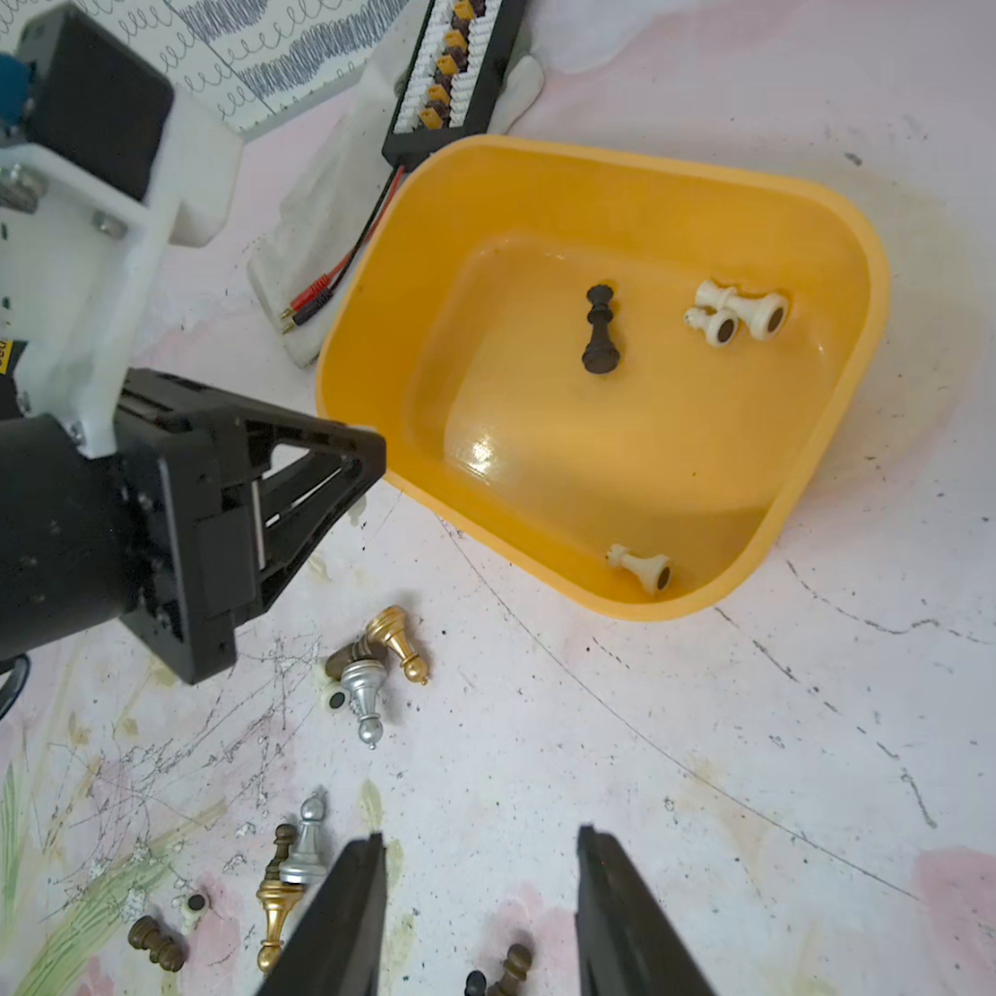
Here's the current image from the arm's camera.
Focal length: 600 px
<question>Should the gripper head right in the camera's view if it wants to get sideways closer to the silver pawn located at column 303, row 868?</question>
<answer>no</answer>
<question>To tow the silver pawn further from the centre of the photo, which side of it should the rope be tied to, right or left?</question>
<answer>left</answer>
